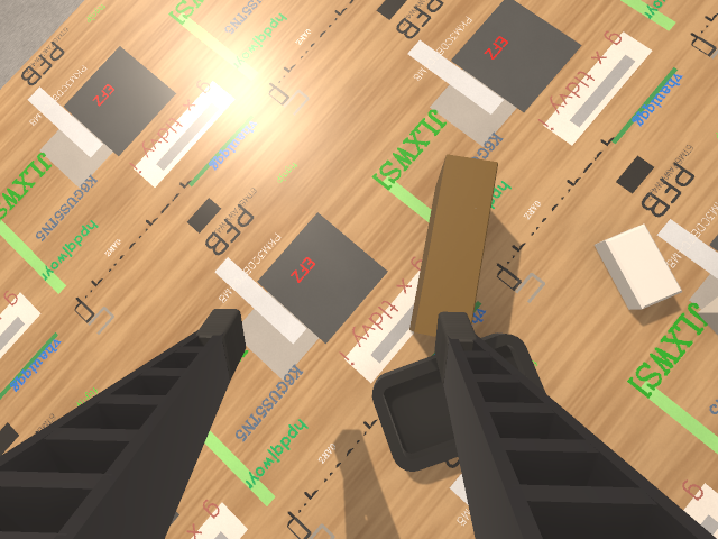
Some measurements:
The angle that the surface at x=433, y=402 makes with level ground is 0°.
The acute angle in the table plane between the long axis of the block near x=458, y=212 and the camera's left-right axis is 79°.
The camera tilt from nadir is 9°.
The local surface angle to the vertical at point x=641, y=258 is 90°.
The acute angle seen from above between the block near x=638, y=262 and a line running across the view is 67°.
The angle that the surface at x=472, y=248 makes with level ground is 0°.
